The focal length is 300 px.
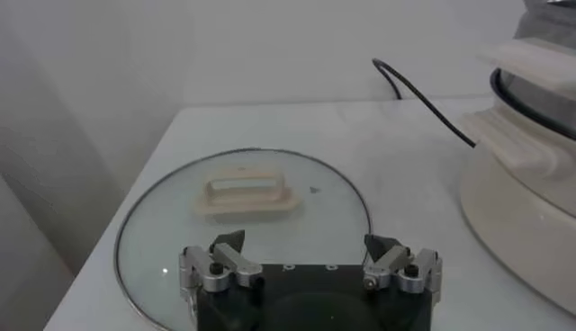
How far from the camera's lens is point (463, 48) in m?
0.554

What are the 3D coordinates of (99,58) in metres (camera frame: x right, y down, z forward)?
(-0.337, -0.191, 0.519)

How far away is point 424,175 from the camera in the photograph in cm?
39.5

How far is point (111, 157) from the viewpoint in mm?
636

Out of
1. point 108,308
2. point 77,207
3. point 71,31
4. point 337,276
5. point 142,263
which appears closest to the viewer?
point 337,276

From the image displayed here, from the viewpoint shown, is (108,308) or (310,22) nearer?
(108,308)

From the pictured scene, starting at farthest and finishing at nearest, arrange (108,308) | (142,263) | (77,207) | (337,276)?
(77,207) > (142,263) > (108,308) > (337,276)

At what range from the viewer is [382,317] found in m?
0.124

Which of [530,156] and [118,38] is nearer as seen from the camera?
[530,156]

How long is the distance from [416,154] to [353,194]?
0.146 meters

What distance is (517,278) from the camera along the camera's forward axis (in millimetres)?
269

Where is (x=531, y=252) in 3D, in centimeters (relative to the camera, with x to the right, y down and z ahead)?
(20.4, 7.2, 24.7)

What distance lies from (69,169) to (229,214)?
1.708 ft

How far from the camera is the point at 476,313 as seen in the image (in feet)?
0.803

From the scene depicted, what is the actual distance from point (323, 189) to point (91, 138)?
519 mm

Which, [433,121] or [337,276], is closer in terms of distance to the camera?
[337,276]

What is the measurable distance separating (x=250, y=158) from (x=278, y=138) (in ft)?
0.236

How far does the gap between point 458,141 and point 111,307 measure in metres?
0.498

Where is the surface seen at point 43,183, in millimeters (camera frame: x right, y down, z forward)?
(-556, 39, 663)

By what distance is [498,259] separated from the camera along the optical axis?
0.286 m

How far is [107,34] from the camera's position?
1.632 feet

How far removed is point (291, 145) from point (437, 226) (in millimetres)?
231

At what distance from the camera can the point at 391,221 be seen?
330 millimetres
